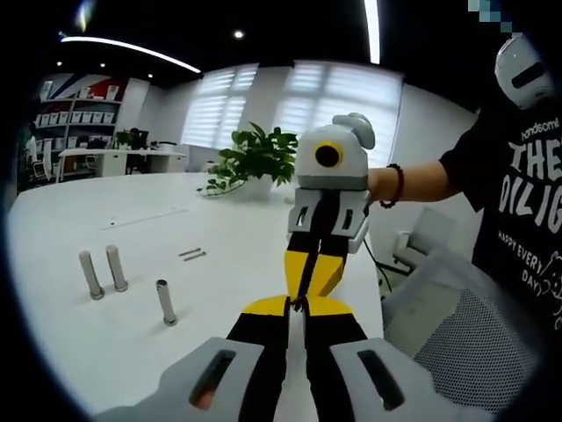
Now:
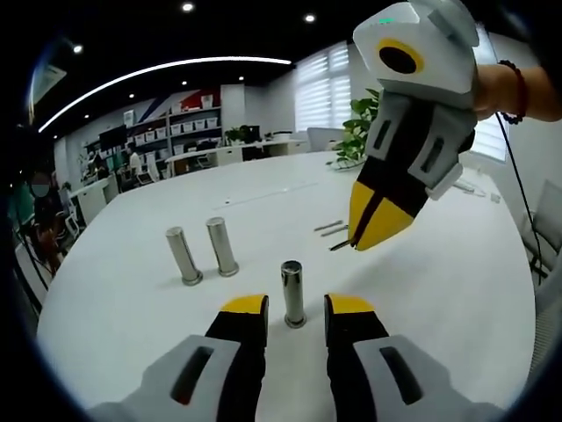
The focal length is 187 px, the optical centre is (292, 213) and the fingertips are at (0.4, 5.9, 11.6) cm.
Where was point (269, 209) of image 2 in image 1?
[145, 234]
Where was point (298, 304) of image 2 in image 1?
[170, 309]
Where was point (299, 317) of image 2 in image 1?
[172, 318]
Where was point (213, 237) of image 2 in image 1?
[110, 261]
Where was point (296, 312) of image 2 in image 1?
[169, 314]
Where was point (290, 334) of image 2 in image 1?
[169, 330]
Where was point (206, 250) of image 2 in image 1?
[105, 269]
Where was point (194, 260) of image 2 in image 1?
[97, 278]
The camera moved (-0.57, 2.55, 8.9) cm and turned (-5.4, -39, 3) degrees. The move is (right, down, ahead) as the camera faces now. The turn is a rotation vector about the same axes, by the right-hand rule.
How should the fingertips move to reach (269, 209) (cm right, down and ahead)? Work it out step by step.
In image 1: (145, 234)
Lens distortion: too large to triangulate
Estimated depth ~ 36.0 cm
Right of the camera = (x - centre x) * depth / focal length = (269 - 292) * 36.0 / 187 = -4.4 cm
Down from the camera = (y - centre y) * depth / focal length = (209 - 213) * 36.0 / 187 = -0.8 cm
From the fingertips = (right, down, depth) - fingertips = (-4.4, -0.8, 36.0) - (0.4, 5.9, 11.6) = (-4.8, -6.7, 24.4) cm
Would closing now pinch that exact spot? no
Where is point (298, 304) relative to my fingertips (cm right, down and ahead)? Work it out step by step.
In image 1: (170, 309)
Lens distortion: too large to triangulate
Estimated depth ~ 12.5 cm
Right of the camera ~ 0.5 cm
Down from the camera ~ 6.7 cm
From the fingertips = (right, down, depth) - fingertips = (0.5, 6.7, 12.5) - (0.4, 5.9, 11.6) = (0.1, 0.8, 0.9) cm
Would closing now pinch that exact spot? maybe
